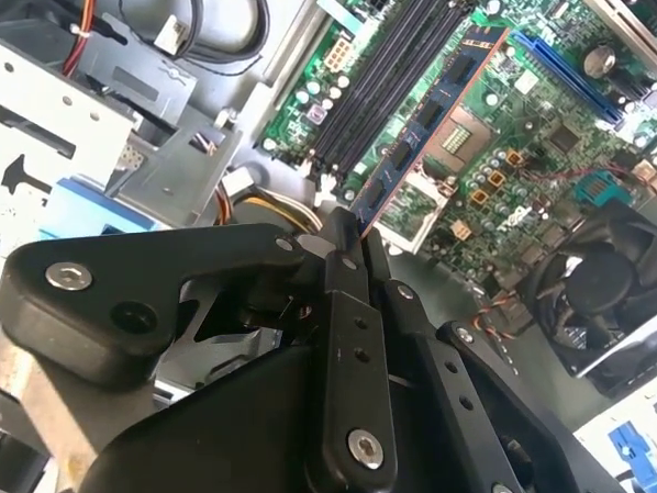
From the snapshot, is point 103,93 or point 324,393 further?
point 103,93

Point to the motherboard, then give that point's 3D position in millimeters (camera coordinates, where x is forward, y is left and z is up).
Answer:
(534, 131), at (316, -151, 85)

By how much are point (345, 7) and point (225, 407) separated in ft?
0.90

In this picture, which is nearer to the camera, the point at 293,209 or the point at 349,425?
the point at 349,425

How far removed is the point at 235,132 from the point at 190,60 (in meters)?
0.06

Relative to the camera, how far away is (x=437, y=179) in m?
0.33

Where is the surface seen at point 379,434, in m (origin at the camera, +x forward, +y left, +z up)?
(0.066, -0.008, -0.029)

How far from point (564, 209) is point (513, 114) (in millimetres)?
91

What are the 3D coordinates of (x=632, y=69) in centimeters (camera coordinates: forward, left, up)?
(29.4, -20.9, 12.2)

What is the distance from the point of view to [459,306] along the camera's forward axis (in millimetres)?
347

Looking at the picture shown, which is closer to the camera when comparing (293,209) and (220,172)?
(220,172)

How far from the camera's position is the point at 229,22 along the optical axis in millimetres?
291

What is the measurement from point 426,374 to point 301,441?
0.03 m

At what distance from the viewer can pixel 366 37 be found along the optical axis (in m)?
0.28

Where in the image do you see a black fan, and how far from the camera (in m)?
(611,295), 0.255 m

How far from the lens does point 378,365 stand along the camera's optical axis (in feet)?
0.26

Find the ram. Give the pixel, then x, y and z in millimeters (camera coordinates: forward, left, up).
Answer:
[430, 123], at (140, -33, 40)

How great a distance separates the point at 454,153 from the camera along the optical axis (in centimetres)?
32.2

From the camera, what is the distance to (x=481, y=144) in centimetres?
31.7

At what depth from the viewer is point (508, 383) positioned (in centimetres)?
10.0
